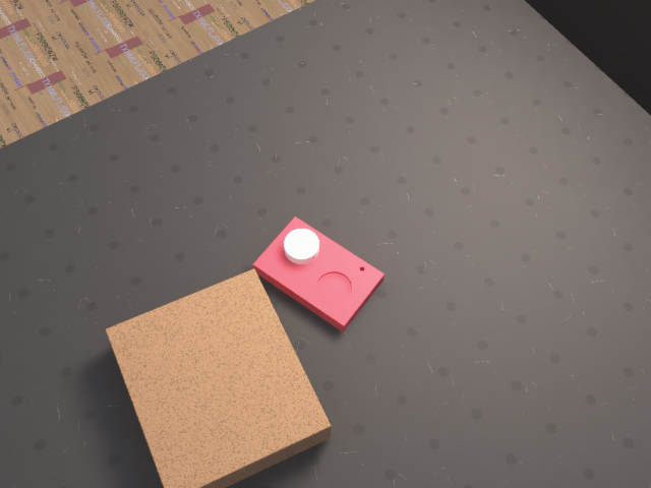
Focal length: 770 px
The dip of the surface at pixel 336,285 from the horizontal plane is 0 degrees.
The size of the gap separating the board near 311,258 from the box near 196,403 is 14 mm.
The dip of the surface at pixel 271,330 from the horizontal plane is 0 degrees.
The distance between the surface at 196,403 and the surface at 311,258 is 222 mm.
